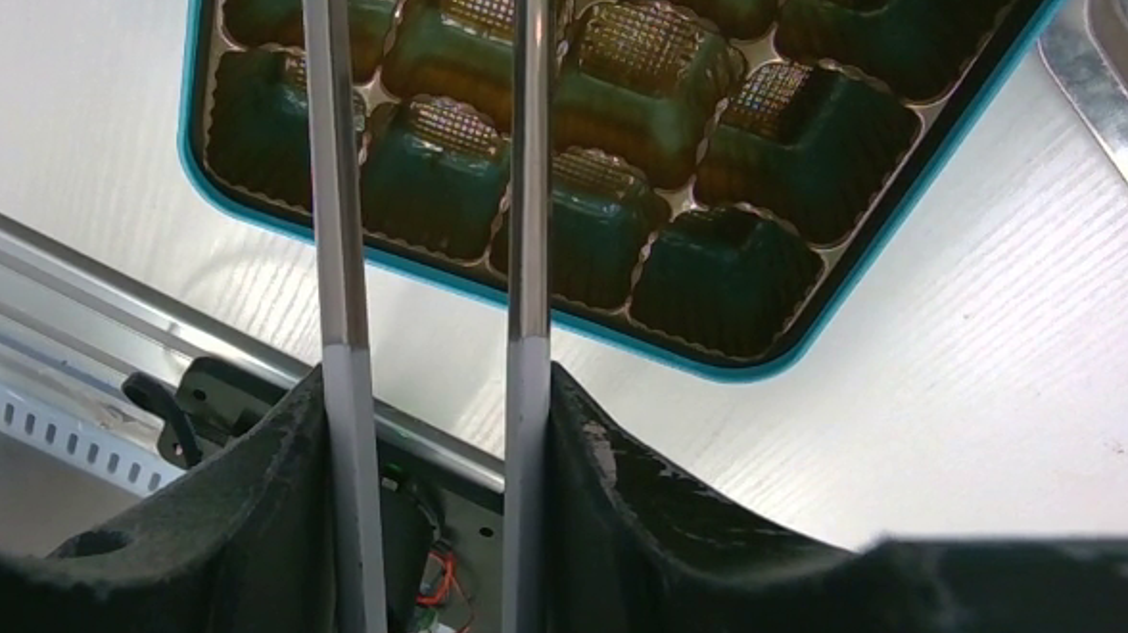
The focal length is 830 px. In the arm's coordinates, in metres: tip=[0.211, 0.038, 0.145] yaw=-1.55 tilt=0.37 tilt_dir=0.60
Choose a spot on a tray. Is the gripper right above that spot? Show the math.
Tray: at (774, 165)
Going straight down, the gripper lands at: (533, 98)
Offset right in the image ≈ 0.071 m
Offset up in the image ≈ -0.003 m
Image right, in the arm's axes = (cos(yaw), sin(yaw)) = (cos(-1.55), sin(-1.55)) = (0.021, -1.000)
Image up, in the arm's axes = (-sin(yaw), cos(yaw)) = (1.000, 0.021)
Move = offset right × image right + offset up × image up = 0.071 × (0.021, -1.000) + (-0.003) × (1.000, 0.021) = (-0.002, -0.071) m
Goal = tip + move = (0.211, 0.038) + (-0.002, -0.071) = (0.209, -0.033) m
Distance to move = √((-0.002)² + (-0.071)²) = 0.071 m
Lined up (within 0.02 m)? 0.071 ≥ 0.02, so no
